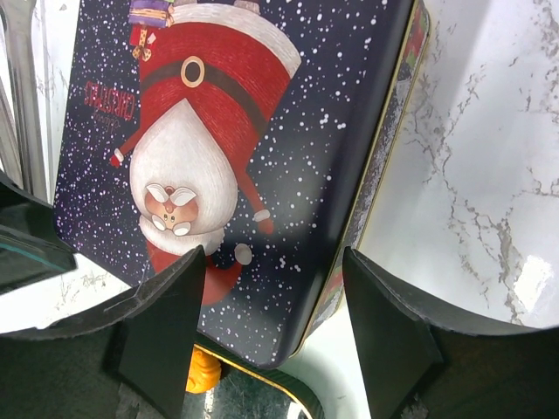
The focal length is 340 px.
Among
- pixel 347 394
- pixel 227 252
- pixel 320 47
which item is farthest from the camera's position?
pixel 347 394

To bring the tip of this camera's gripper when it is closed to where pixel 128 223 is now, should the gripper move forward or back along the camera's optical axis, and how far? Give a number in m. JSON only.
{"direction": "forward", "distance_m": 0.024}

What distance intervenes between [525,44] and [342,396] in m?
0.193

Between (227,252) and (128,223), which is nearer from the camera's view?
(227,252)

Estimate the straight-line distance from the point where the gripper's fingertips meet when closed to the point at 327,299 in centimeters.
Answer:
3.1

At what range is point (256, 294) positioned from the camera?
14.2 cm

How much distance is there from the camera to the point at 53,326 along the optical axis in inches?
2.80

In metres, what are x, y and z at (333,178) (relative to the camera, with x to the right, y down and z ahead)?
(0.020, -0.011, 0.121)

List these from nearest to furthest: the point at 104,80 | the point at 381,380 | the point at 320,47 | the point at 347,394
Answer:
1. the point at 381,380
2. the point at 320,47
3. the point at 104,80
4. the point at 347,394

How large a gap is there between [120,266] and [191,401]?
139 millimetres

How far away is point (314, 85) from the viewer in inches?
4.77

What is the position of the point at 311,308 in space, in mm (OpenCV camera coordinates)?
(13, 40, 138)

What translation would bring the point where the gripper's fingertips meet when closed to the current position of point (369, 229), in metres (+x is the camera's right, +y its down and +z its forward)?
(0.049, -0.011, 0.027)

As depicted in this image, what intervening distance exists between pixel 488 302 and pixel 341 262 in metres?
0.070

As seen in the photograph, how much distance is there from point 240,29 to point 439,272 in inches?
5.44

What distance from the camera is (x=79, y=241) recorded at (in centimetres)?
19.6

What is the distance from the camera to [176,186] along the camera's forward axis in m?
0.154

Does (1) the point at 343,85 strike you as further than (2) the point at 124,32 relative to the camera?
No

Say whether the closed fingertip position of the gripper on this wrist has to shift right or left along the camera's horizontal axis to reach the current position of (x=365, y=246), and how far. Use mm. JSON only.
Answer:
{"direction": "right", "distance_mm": 48}

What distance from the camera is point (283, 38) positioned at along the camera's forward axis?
124 mm

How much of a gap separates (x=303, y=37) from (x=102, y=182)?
0.126 m

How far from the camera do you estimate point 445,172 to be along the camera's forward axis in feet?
0.510

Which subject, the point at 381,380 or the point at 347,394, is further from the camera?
the point at 347,394

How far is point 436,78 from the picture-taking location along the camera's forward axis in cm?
15.4

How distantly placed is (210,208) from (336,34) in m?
0.083

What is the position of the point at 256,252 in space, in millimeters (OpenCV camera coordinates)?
(-9, 17, 139)

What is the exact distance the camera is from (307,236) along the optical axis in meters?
0.128
